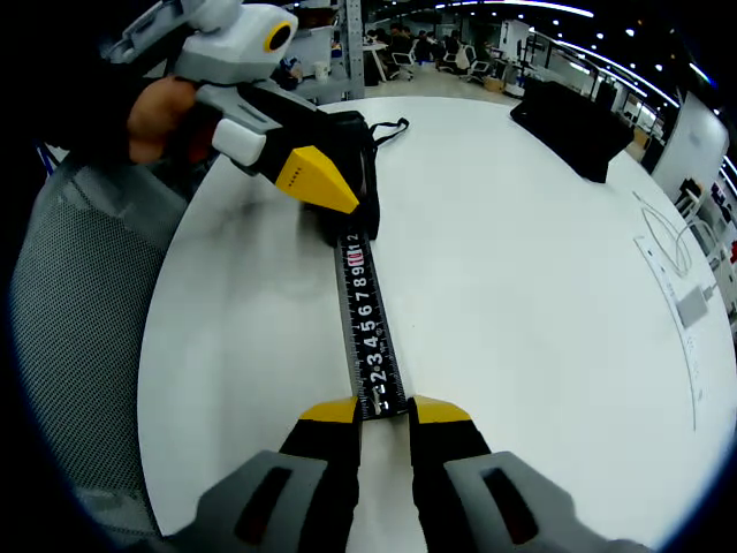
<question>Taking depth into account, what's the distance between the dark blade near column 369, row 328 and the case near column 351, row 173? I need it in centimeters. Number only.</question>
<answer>9.5</answer>
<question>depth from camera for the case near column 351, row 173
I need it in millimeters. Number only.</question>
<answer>142</answer>
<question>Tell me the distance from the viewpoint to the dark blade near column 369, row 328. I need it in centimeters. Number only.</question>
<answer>13.2</answer>
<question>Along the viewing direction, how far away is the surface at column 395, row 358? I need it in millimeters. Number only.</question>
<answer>125</answer>
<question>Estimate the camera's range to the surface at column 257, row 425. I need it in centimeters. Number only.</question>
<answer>11.5</answer>
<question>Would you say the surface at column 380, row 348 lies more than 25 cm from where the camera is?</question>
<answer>nope</answer>
